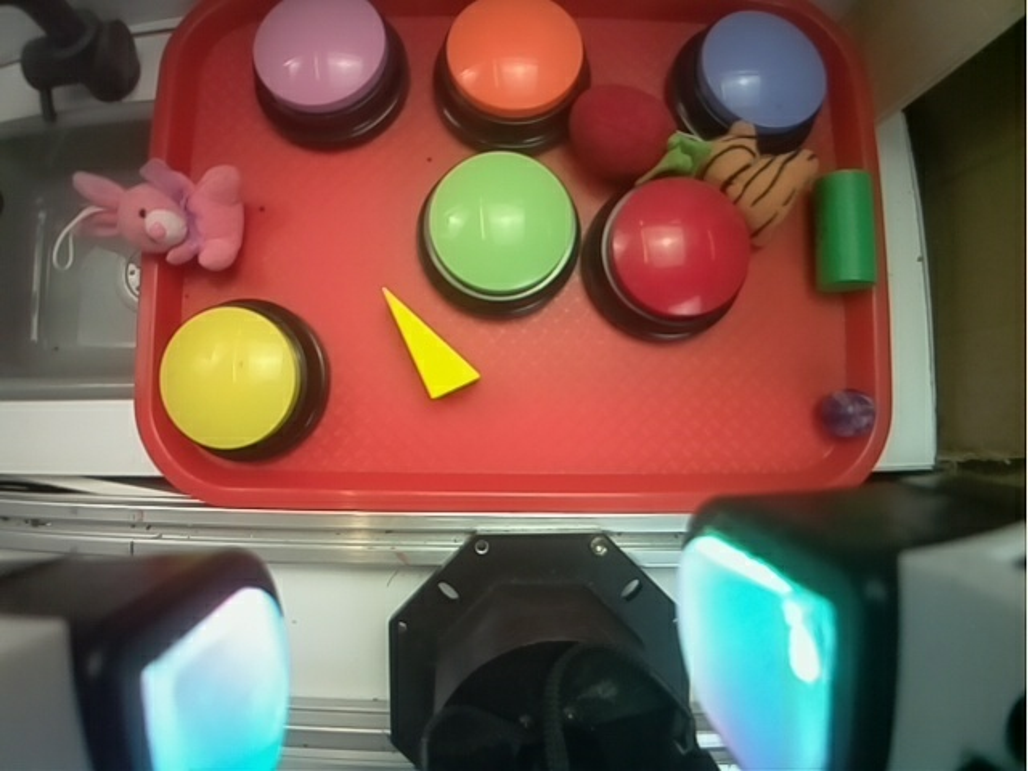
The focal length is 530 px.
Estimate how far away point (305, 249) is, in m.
0.288
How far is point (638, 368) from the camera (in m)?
0.287
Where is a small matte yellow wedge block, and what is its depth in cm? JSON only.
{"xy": [429, 346], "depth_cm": 26.1}
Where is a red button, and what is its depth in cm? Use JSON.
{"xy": [675, 248], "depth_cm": 25.6}
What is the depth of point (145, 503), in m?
0.283
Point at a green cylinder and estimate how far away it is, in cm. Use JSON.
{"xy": [845, 230], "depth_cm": 27.2}
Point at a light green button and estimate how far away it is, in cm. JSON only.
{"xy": [500, 227], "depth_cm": 25.7}
